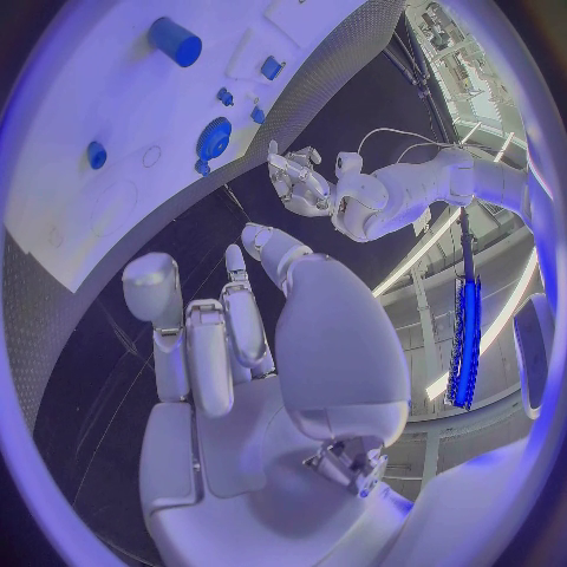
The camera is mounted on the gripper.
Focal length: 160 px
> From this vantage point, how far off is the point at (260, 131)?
0.309 m.
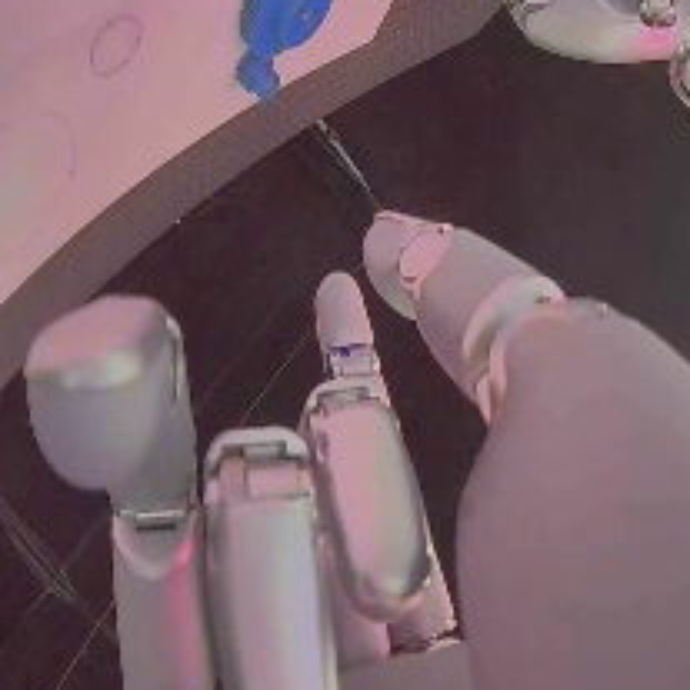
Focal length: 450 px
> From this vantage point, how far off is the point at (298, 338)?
0.894 m.
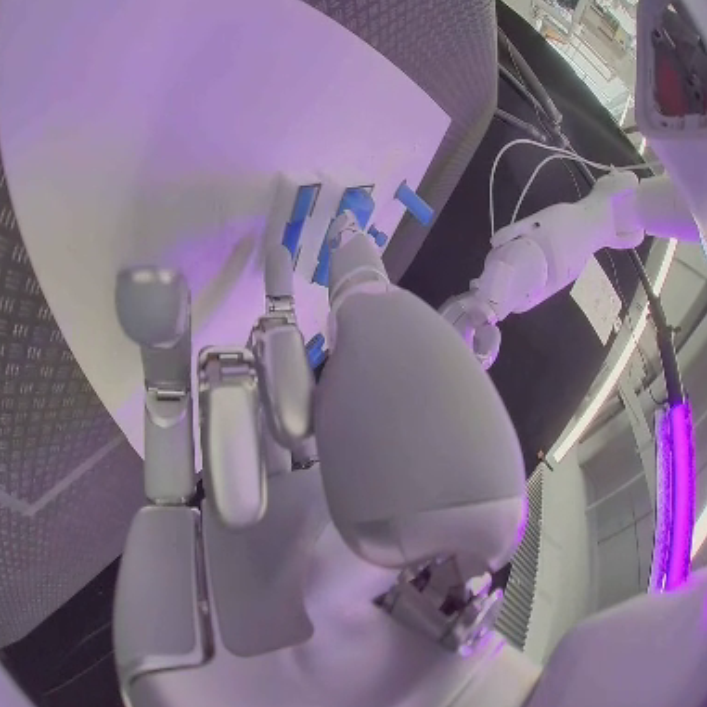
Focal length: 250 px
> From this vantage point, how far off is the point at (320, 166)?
0.131 m.
